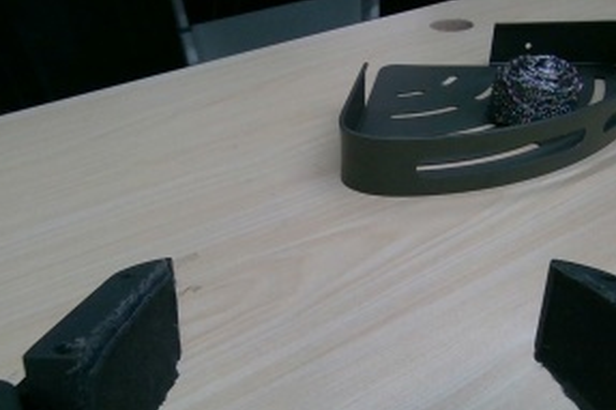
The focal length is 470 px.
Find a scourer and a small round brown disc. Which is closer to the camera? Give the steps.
Scourer: at (533, 91), depth ~ 32.4 cm
Small round brown disc: at (451, 26), depth ~ 52.6 cm
Depths: 32.4 < 52.6
Answer: scourer
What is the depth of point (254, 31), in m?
1.505
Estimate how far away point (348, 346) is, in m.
0.217
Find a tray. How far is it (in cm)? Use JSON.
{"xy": [464, 174], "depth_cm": 29.0}
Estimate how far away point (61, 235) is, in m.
0.299
